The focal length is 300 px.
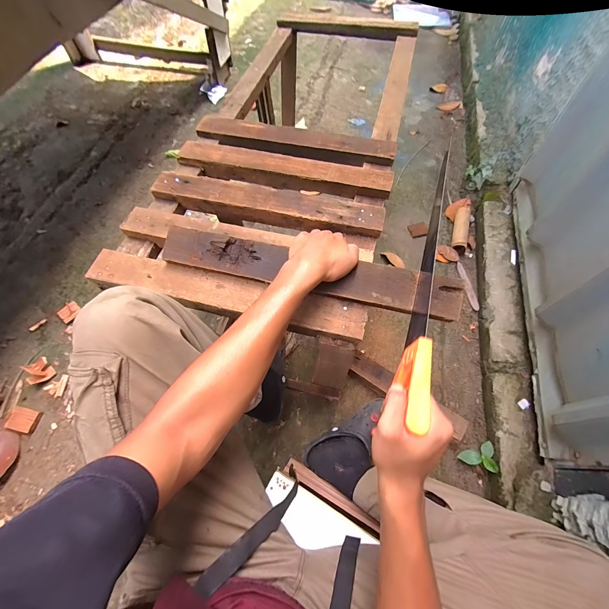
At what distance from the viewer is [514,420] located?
0.716m

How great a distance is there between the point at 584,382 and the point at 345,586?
581mm

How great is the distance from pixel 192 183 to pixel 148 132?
1102 millimetres

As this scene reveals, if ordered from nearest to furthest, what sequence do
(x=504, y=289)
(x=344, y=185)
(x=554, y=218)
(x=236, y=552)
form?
(x=236, y=552), (x=344, y=185), (x=554, y=218), (x=504, y=289)

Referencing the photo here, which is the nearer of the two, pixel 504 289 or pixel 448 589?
pixel 448 589

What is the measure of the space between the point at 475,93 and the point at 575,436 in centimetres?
148.8

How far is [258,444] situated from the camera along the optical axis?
75.0 cm

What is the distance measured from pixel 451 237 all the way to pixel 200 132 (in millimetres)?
869

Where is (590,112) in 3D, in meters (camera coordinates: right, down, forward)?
(0.671, -0.450, 0.691)

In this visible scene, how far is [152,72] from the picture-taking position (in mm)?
1646

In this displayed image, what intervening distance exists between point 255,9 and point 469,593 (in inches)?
120.85

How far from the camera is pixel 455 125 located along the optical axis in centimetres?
138.4

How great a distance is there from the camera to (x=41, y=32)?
683mm

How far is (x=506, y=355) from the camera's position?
0.791 meters

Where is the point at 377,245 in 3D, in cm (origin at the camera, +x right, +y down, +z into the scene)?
(26.6, -21.2, 106.7)

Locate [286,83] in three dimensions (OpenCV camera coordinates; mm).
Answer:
(-69, -861, 1148)

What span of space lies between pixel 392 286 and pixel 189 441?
31.9 centimetres

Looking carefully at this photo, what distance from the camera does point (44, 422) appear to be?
803 mm

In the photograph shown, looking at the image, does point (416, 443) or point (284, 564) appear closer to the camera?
point (416, 443)

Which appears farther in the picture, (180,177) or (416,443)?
(180,177)

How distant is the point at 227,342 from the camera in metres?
0.320

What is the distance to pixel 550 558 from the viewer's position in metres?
0.398

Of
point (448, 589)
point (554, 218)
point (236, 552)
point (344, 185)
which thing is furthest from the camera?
point (554, 218)
